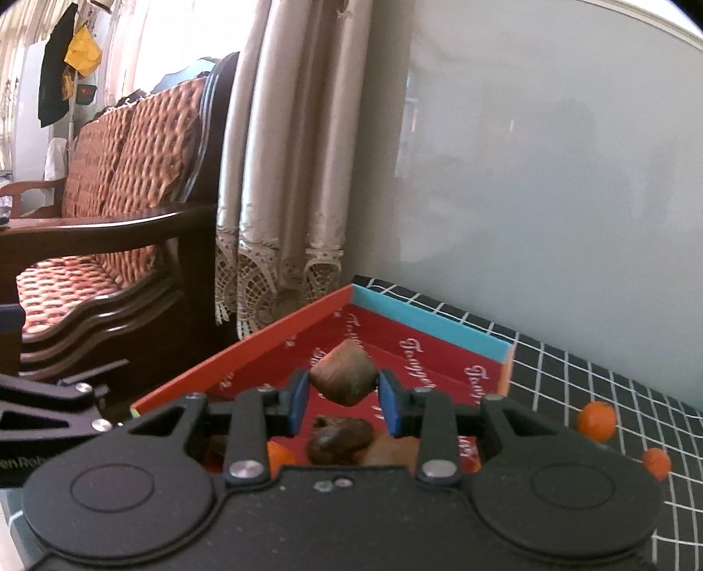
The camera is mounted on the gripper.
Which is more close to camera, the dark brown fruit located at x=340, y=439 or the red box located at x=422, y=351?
The dark brown fruit is in front.

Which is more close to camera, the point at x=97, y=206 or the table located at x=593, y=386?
The table located at x=593, y=386 is in front.

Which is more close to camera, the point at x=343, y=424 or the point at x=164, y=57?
The point at x=343, y=424 is in front.

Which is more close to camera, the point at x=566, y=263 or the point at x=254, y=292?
The point at x=566, y=263 is in front.

